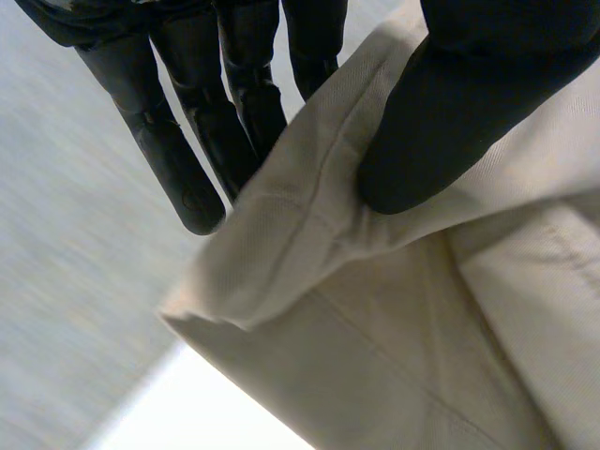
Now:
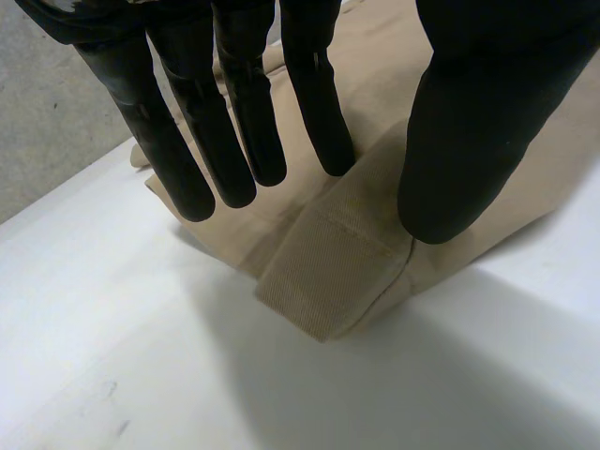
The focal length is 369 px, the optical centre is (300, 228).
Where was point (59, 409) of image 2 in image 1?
out of view
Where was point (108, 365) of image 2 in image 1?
out of view
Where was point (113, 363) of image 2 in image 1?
out of view
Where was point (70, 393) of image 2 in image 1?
out of view
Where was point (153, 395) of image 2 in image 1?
out of view
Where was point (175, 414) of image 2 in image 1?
out of view
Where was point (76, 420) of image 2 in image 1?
out of view
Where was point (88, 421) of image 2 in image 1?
out of view
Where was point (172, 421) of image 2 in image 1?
out of view
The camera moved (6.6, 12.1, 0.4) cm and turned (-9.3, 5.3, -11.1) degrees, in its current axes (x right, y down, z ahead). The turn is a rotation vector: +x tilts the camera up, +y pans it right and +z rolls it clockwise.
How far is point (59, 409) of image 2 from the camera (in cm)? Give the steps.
Match in image 1: out of view, so can't triangulate
Estimated depth ~ 16.3 cm
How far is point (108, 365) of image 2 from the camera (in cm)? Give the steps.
Match in image 1: out of view, so can't triangulate
Estimated depth ~ 17.2 cm
